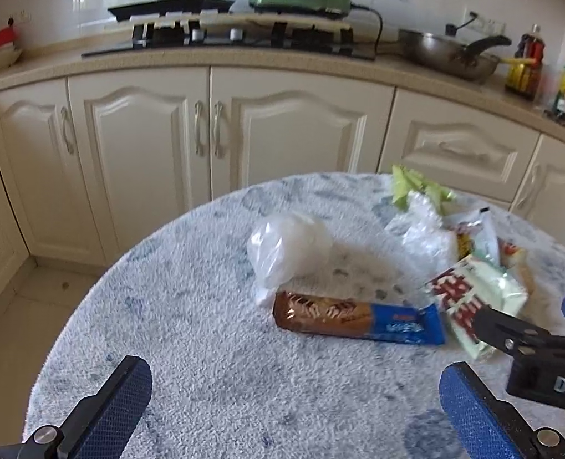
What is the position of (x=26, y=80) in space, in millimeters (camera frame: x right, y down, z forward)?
(-711, -436, 700)

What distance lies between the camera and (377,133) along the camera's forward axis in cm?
73.9

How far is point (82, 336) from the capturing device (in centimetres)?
19.2

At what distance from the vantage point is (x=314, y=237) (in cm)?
23.6

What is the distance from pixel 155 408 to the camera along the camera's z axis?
161 mm

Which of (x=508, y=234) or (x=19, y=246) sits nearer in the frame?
(x=508, y=234)

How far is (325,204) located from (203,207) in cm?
11.7

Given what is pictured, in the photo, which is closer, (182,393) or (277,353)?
(182,393)

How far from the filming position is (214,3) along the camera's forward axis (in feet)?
2.537

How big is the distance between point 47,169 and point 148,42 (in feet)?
1.578

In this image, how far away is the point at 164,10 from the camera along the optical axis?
2.363 feet

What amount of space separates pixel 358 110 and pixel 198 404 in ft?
2.249

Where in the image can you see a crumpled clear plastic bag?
(288,248)

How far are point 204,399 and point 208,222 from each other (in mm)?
166

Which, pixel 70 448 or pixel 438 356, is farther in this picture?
pixel 438 356

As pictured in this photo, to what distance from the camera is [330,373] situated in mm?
190

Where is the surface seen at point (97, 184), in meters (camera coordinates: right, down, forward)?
(-0.531, -0.139, 0.894)

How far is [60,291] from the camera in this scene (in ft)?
3.565
